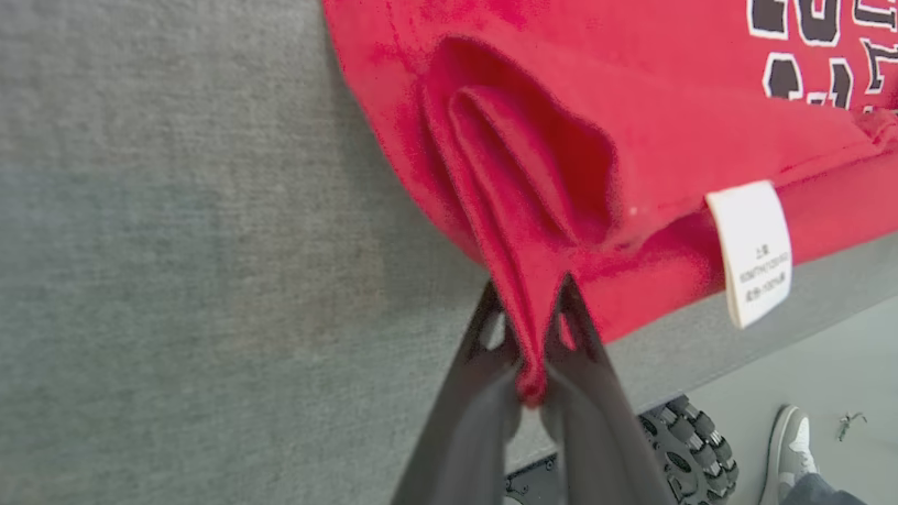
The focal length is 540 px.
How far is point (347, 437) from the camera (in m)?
0.12
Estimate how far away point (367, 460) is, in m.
0.13
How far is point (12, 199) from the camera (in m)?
0.08
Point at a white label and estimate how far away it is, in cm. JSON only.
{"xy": [748, 254], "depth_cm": 12.0}
